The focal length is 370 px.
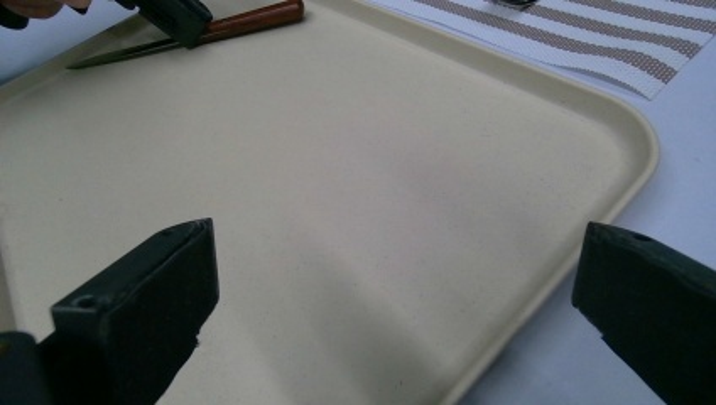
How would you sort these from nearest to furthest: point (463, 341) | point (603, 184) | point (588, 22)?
point (463, 341) < point (603, 184) < point (588, 22)

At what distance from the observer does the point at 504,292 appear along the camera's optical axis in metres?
0.13

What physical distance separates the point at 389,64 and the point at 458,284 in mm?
142

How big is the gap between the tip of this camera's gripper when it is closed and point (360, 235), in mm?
49

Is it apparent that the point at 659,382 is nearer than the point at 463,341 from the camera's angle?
Yes

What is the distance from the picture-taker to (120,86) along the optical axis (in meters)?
0.27

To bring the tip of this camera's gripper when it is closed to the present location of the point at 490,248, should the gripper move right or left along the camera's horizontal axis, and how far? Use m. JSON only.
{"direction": "right", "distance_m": 0.044}

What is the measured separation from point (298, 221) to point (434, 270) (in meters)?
0.07

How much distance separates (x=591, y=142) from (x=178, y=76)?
264 millimetres

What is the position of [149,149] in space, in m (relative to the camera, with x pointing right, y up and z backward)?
(-0.128, 0.032, -0.224)

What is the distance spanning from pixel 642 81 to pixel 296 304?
0.643ft

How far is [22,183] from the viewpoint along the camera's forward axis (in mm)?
230

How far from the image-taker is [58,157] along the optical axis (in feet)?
0.78

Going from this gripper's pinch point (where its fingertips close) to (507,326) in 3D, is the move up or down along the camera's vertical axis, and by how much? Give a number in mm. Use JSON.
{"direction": "down", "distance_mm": 35}

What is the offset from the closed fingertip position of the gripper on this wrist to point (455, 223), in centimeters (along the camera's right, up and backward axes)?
(3.2, -0.2, -4.2)

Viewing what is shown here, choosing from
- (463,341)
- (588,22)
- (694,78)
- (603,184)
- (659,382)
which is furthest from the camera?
(588,22)

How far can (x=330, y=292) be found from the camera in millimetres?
149

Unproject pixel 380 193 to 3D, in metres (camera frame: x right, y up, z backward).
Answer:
(0.011, 0.004, -0.170)

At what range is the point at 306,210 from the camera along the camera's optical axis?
0.17 m

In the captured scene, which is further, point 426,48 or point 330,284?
point 426,48

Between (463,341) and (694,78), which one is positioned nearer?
(463,341)

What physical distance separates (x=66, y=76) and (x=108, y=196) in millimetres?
165

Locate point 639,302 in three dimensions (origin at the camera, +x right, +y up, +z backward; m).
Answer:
(0.056, -0.020, -0.072)

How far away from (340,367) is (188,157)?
149 mm

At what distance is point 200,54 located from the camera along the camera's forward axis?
27.6 centimetres

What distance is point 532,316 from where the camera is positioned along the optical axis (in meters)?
0.13

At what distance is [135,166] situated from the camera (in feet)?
0.71
